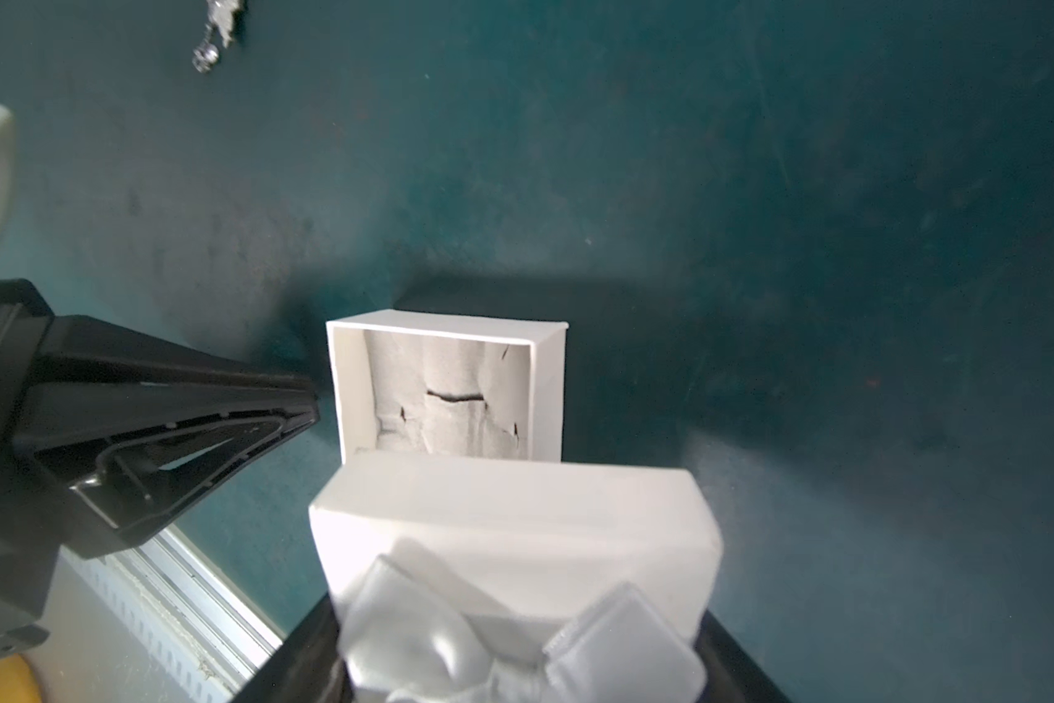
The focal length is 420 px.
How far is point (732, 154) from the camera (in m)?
0.110
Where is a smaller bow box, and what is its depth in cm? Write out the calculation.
Location: (535, 545)
Edge pixels: (329, 588), (703, 611)
Apparent span = sqrt((703 - 329)^2 + (611 - 588)^2) = 375 px
Physical span ≈ 6.5 cm
Depth = focal length * physical span / apparent span = 420 * 6.5 / 375 = 7.3 cm
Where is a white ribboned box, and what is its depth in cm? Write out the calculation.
Location: (383, 346)
Edge pixels: (334, 385), (563, 385)
Apparent span = 563 - 334 = 229 px
Physical span ≈ 8.2 cm
Depth = focal length * physical span / apparent span = 420 * 8.2 / 229 = 15.0 cm
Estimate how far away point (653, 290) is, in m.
0.125
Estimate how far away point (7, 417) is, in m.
0.111
